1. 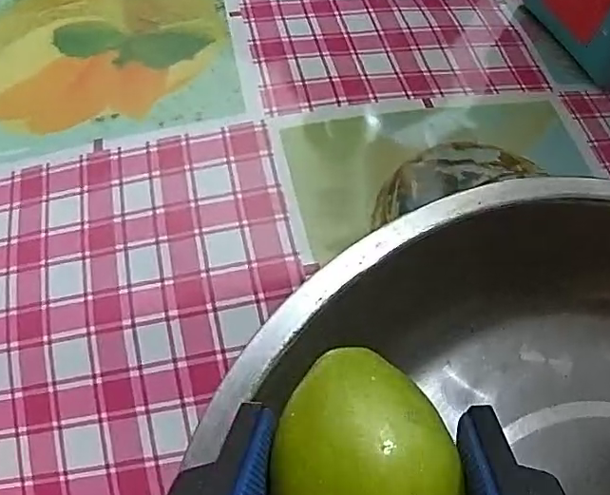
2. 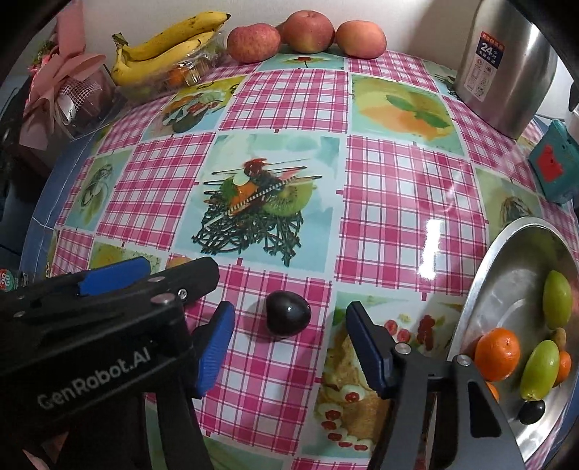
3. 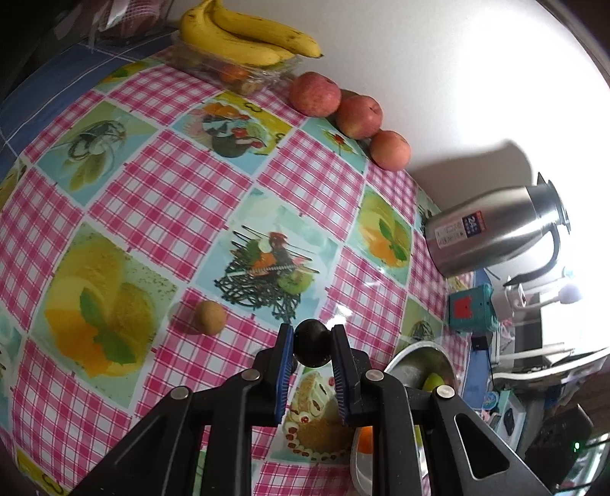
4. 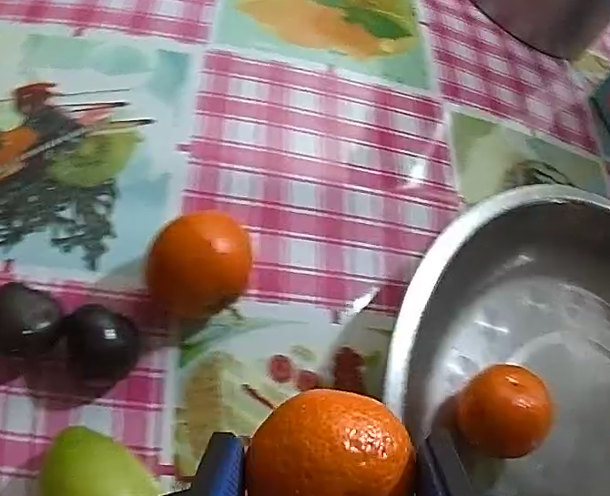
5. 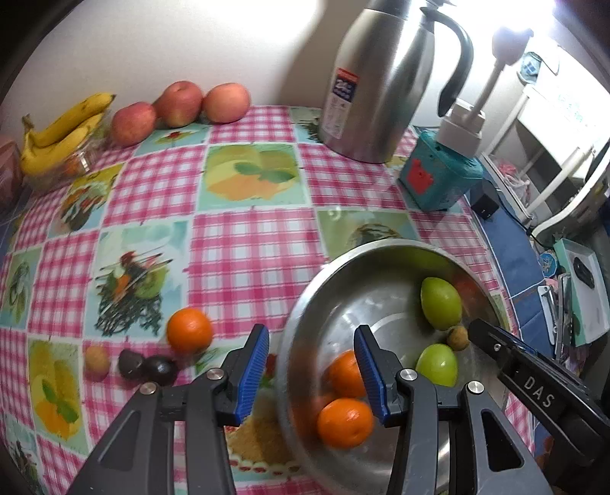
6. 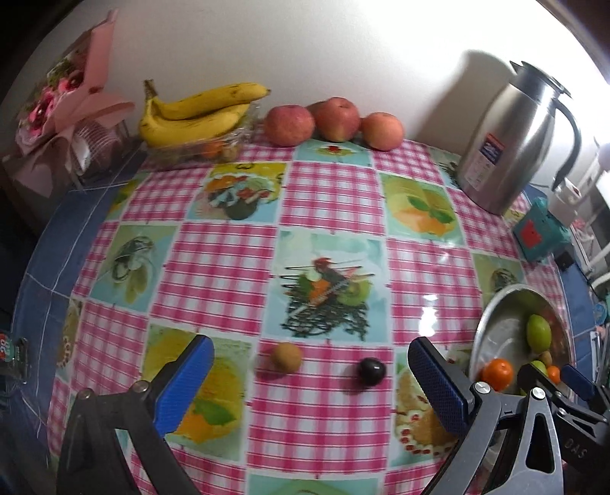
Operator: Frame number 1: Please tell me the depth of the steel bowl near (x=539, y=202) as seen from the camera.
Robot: 159mm
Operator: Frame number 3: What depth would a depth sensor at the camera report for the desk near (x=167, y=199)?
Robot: 179mm
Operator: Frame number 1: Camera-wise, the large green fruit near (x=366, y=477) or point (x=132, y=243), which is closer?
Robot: the large green fruit near (x=366, y=477)
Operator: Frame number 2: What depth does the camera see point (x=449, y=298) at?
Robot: 118mm
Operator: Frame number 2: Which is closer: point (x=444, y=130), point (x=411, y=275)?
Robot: point (x=411, y=275)
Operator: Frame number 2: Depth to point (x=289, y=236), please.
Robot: 147mm
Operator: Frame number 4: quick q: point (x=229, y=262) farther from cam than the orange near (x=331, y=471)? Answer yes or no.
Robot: yes
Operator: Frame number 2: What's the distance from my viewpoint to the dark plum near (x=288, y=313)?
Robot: 113mm
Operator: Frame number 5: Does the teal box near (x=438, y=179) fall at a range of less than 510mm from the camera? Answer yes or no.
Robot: yes
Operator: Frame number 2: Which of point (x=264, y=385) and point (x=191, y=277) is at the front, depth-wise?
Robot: point (x=191, y=277)
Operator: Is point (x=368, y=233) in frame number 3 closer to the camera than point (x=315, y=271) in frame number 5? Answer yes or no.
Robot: no
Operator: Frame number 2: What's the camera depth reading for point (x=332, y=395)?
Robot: 112mm
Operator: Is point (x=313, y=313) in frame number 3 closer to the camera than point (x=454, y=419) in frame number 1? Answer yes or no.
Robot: no
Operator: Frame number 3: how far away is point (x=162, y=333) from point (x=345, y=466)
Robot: 245mm
